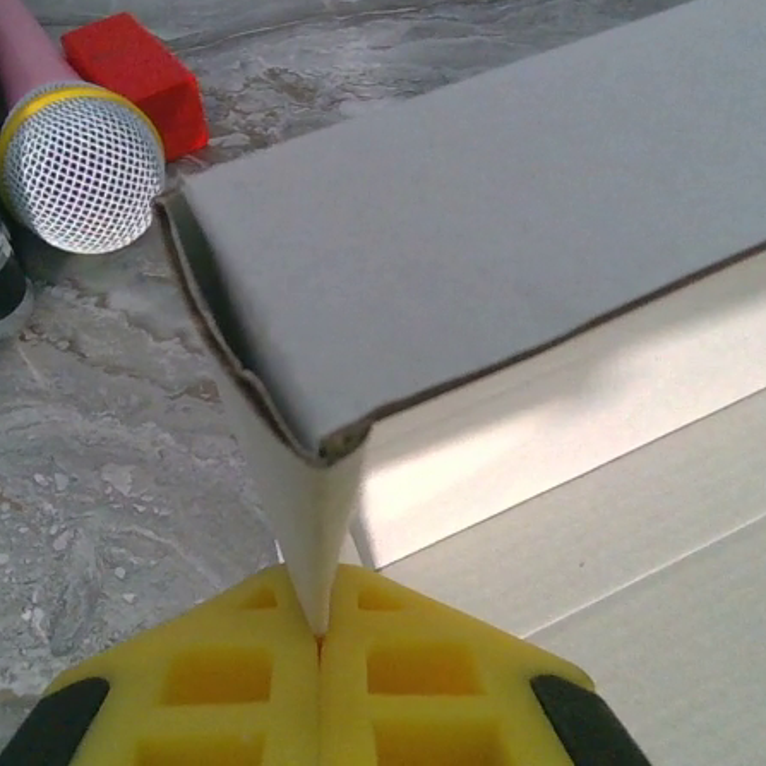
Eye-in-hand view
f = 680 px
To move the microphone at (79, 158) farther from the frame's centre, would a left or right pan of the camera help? right
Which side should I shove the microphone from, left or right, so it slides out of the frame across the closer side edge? right
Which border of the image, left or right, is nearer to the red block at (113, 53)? left
